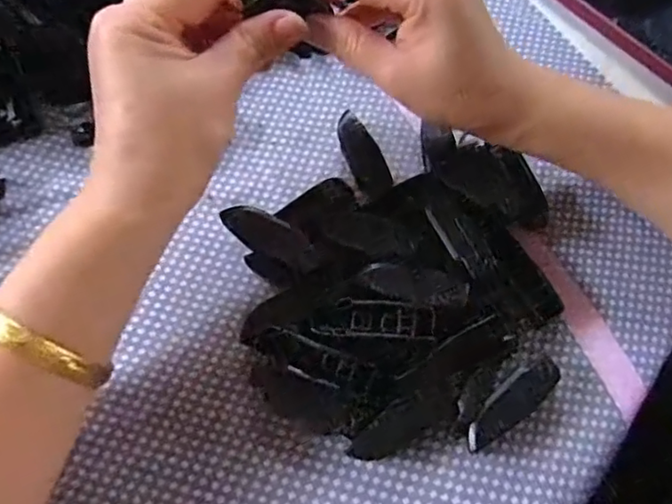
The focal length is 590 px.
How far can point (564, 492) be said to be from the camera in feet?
0.896

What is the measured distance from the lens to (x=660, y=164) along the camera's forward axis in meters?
0.256

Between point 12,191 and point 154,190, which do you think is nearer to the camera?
point 154,190

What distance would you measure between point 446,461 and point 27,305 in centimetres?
18.5

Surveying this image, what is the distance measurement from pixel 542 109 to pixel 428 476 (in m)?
0.177

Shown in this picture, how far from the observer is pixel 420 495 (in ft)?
0.913

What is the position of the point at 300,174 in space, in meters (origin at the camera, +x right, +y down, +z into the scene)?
(-0.018, -0.045, 0.335)

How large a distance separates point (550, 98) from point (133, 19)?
18.0 cm

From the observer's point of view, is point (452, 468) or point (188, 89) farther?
point (452, 468)

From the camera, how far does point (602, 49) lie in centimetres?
34.5

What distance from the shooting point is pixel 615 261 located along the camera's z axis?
303mm

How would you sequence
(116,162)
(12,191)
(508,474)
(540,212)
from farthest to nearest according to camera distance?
(12,191)
(540,212)
(508,474)
(116,162)

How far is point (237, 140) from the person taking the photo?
34.6cm

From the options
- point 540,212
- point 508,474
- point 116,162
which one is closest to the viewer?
point 116,162

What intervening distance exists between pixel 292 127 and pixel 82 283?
0.497 feet

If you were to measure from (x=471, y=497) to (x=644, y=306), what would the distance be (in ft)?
0.426

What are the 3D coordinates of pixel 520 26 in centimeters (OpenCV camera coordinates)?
(12.2, -15.0, 36.0)

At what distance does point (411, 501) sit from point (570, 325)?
11.3 centimetres

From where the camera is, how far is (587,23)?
35.0 cm

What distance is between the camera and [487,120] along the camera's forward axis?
255 mm

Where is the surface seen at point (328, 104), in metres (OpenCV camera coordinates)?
(-0.003, -0.089, 0.347)

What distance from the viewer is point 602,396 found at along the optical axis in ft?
0.925
